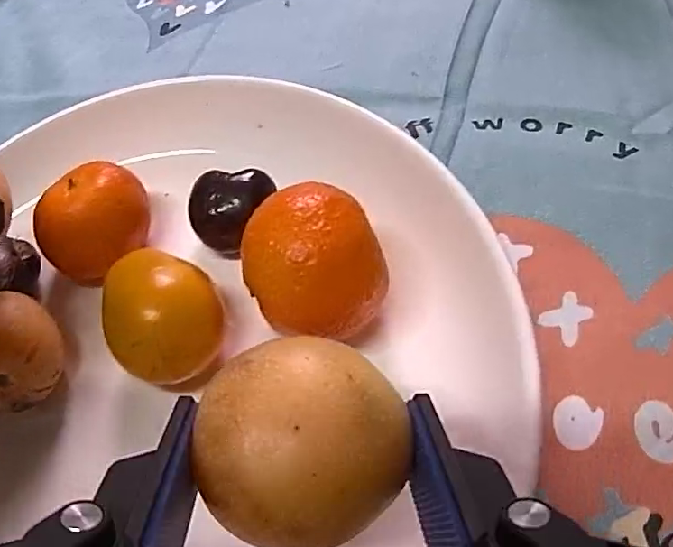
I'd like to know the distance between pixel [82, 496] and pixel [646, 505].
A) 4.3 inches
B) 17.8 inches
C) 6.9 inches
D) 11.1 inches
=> C
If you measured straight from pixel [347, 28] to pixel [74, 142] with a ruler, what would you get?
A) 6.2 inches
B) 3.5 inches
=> A
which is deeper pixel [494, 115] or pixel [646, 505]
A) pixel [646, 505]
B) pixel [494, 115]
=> B
